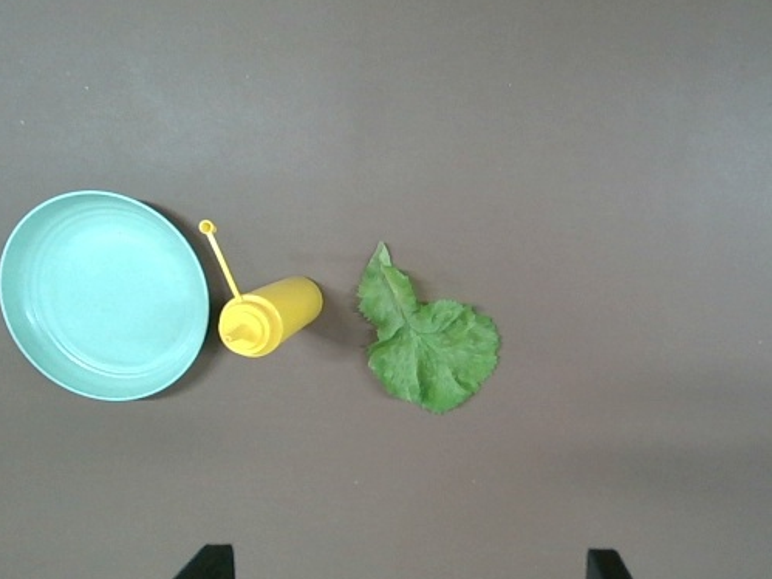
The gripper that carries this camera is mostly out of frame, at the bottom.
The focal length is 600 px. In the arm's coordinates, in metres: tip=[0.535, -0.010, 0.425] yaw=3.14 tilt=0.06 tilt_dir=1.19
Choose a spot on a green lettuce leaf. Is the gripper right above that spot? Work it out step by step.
Green lettuce leaf: at (432, 353)
Spot straight below the gripper: (450, 332)
Gap right in the picture ≈ -0.018 m
Gap up in the picture ≈ -0.021 m
Picture right, in the arm's axes = (cos(yaw), sin(yaw)) = (cos(3.14), sin(3.14)) = (-1.000, 0.002)
Picture up, in the arm's axes = (-sin(yaw), cos(yaw)) = (-0.002, -1.000)
Move = gap right * picture right + gap up * picture up = -0.018 * (-1.000, 0.002) + (-0.021) * (-0.002, -1.000) = (0.018, 0.021) m
Target = tip + move = (0.535, -0.010) + (0.018, 0.021) = (0.553, 0.011) m
Distance to move = sqrt(0.018^2 + 0.021^2) = 0.028 m
Lined up (within 0.02 m)? 0.028 >= 0.02, so no
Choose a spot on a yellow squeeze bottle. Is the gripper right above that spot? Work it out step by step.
Yellow squeeze bottle: at (257, 319)
Spot straight below the gripper: (450, 332)
Gap right in the picture ≈ -0.136 m
Gap up in the picture ≈ 0.032 m
Picture right, in the arm's axes = (cos(yaw), sin(yaw)) = (cos(3.14), sin(3.14)) = (-1.000, 0.002)
Picture up, in the arm's axes = (-sin(yaw), cos(yaw)) = (-0.002, -1.000)
Move = gap right * picture right + gap up * picture up = -0.136 * (-1.000, 0.002) + 0.032 * (-0.002, -1.000) = (0.136, -0.032) m
Target = tip + move = (0.535, -0.010) + (0.136, -0.032) = (0.671, -0.042) m
Distance to move = sqrt(0.136^2 + (-0.032)^2) = 0.140 m
Lined up (within 0.02 m)? 0.140 >= 0.02, so no
